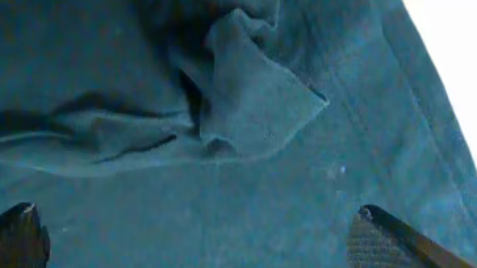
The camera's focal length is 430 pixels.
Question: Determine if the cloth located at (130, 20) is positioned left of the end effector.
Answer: yes

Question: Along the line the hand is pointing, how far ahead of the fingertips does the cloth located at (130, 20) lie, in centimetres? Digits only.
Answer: 9.6

